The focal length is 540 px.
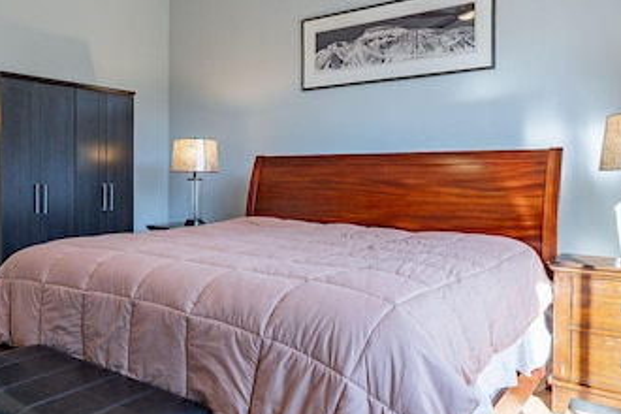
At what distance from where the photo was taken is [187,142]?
4.06 metres

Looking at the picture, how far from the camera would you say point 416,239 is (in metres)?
2.90

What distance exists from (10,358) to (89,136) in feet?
8.15

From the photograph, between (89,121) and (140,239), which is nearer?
(140,239)

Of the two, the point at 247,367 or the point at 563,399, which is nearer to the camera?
the point at 247,367

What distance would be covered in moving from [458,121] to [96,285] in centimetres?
268

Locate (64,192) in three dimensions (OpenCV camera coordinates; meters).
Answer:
(-1.81, -0.10, 3.67)

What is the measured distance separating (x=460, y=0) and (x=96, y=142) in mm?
2719

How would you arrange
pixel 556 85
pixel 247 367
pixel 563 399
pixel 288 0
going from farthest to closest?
pixel 288 0
pixel 556 85
pixel 563 399
pixel 247 367

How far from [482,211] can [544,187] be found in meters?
0.34

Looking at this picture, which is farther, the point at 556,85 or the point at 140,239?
the point at 556,85

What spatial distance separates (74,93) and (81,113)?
164 millimetres

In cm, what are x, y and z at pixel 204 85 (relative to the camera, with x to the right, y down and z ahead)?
(-101, -113, 483)

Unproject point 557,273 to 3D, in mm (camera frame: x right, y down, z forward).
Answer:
(1113, 308, 2838)

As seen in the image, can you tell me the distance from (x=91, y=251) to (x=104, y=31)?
3053 mm

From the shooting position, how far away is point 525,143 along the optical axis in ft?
11.7

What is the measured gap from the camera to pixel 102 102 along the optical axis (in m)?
3.96

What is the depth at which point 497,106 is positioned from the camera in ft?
11.9

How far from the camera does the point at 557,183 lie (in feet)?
10.7

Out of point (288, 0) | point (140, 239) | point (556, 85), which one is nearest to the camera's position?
point (140, 239)

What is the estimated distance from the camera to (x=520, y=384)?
8.25ft

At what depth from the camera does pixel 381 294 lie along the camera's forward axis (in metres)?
1.56

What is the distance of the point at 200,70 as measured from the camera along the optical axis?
4852 mm
